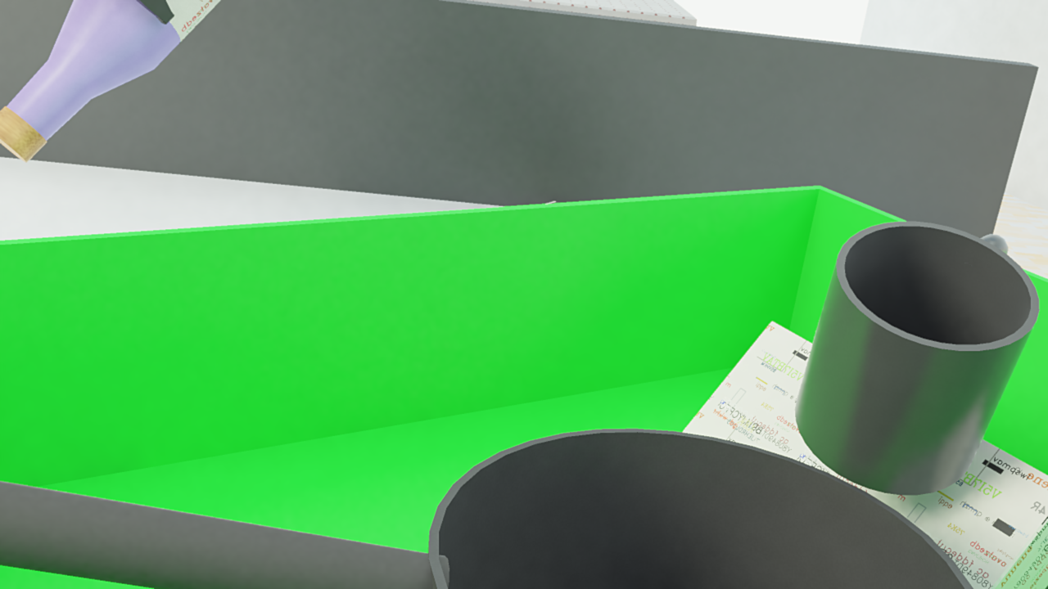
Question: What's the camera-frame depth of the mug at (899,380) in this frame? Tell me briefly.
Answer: 41.2 cm, roughly.

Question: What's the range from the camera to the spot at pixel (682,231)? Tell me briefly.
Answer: 67.0 cm from the camera.

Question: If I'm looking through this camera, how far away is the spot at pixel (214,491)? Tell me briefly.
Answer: 53.4 cm.

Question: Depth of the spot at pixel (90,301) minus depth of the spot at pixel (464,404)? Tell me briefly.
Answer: -13.0 cm.

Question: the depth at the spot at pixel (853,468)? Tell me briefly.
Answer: Estimated at 44.8 cm.

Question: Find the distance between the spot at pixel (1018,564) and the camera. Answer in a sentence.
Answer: Its depth is about 43.8 cm.

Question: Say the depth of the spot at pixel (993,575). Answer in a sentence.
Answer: The depth is 43.8 cm.

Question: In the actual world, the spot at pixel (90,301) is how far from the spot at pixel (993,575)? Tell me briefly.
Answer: Somewhere around 38.7 cm.

